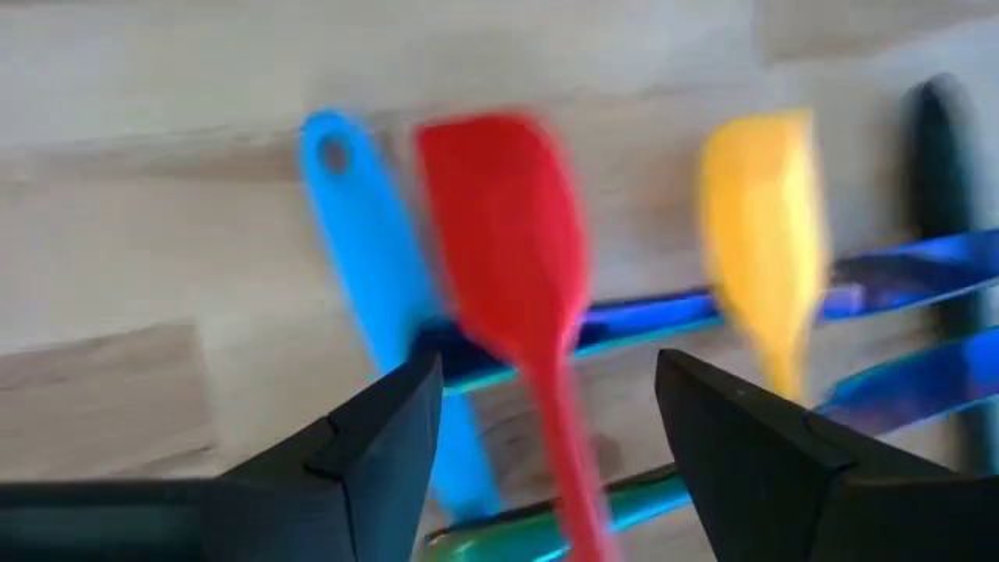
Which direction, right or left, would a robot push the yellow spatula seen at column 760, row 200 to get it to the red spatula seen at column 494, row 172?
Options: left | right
left
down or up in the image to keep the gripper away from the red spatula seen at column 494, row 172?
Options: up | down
down
